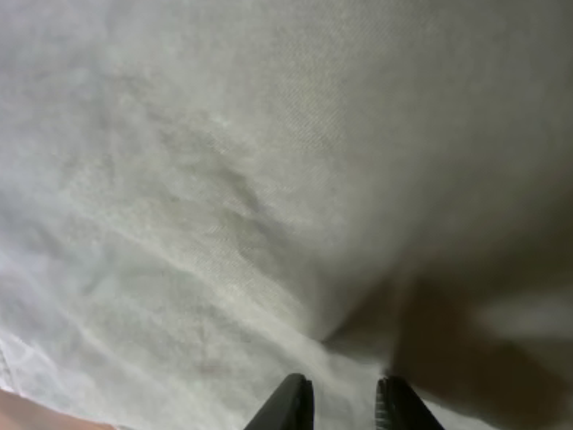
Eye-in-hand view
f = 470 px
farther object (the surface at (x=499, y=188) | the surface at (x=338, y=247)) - the surface at (x=338, y=247)
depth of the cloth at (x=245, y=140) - 10.0 centimetres
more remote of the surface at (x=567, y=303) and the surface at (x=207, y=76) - the surface at (x=207, y=76)
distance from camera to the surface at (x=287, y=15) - 8.2 centimetres
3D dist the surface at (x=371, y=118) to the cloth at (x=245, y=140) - 2.9 centimetres
